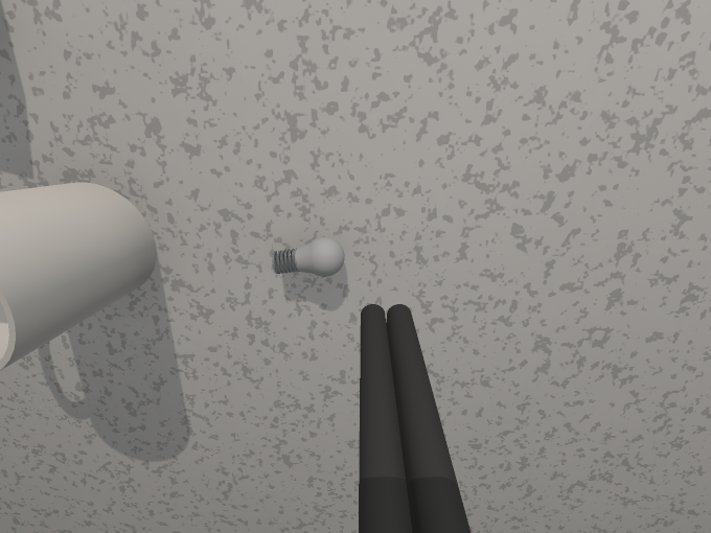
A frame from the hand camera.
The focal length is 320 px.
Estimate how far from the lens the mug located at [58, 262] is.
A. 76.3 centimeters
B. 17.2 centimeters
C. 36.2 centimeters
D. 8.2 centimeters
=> B.
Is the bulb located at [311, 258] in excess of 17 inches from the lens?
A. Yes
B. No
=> B.
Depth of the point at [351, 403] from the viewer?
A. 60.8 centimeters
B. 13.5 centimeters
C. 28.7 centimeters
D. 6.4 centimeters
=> C.
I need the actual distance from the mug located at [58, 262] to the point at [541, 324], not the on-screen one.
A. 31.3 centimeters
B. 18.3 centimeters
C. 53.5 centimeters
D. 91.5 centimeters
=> A.
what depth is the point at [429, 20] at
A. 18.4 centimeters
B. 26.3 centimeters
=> A.
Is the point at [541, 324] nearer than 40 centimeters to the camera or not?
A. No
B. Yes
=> B.
